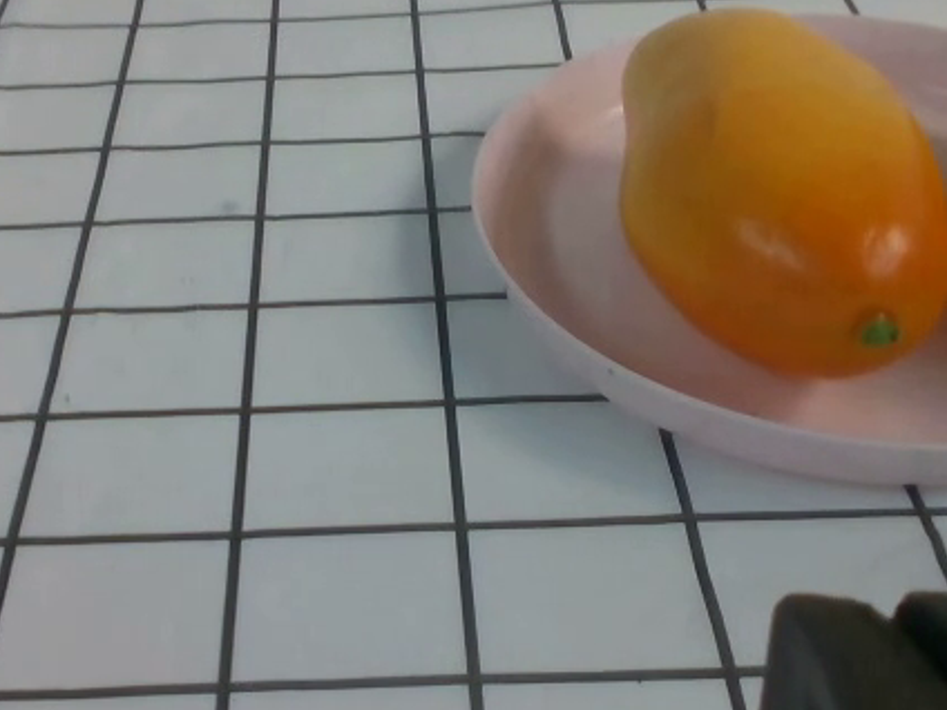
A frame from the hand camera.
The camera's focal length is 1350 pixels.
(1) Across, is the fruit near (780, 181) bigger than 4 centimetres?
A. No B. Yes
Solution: B
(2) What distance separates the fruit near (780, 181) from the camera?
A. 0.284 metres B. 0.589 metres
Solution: A
